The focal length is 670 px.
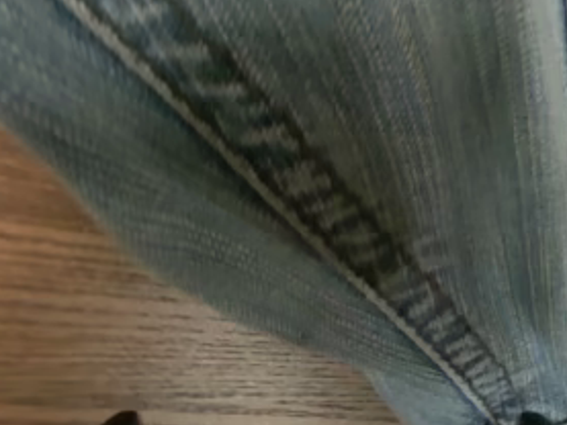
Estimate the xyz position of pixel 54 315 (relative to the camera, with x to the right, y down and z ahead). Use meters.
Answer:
(-0.041, 0.019, 0.123)

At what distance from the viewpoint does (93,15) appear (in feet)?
0.33

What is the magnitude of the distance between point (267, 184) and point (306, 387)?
6.2cm

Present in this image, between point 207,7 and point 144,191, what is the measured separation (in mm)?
34

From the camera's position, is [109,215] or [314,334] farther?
[314,334]

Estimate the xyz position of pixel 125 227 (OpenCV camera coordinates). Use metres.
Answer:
(-0.028, 0.003, 0.124)

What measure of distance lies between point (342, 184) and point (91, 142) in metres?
0.05

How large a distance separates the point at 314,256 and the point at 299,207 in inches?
0.49

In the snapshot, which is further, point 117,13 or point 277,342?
point 277,342

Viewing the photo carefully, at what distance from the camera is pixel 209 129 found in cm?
11.6

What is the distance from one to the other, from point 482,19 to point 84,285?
0.300 feet

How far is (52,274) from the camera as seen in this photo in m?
0.12

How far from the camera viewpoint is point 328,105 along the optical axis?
0.12 meters

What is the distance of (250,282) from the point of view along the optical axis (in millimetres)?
137

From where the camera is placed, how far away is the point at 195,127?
0.377 feet

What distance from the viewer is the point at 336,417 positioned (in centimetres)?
17.5

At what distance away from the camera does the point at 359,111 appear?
0.416 feet

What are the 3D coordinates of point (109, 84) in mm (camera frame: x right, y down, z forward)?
(-27, -20, 106)

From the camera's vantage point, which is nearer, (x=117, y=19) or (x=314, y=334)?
(x=117, y=19)

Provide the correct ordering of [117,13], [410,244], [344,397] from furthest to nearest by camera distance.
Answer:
[344,397], [410,244], [117,13]

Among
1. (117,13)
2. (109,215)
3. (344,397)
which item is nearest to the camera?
(117,13)

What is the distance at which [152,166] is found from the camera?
0.384 feet

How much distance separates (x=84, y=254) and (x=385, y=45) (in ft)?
0.22
